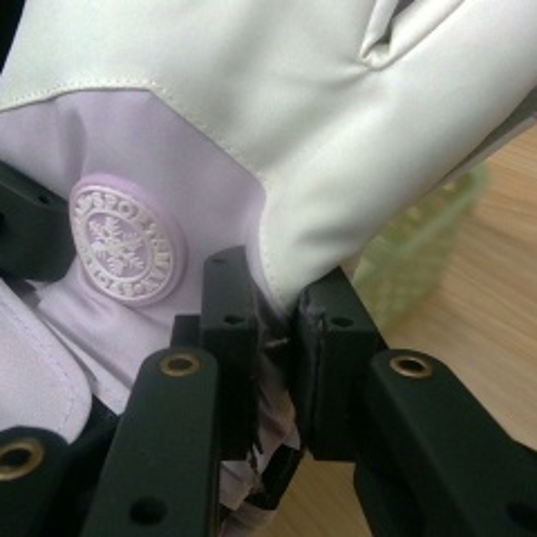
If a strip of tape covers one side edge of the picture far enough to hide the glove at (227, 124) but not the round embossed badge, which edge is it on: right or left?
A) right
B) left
A
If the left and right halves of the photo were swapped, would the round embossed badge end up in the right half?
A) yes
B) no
A
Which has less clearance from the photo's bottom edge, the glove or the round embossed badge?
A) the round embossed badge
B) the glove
A
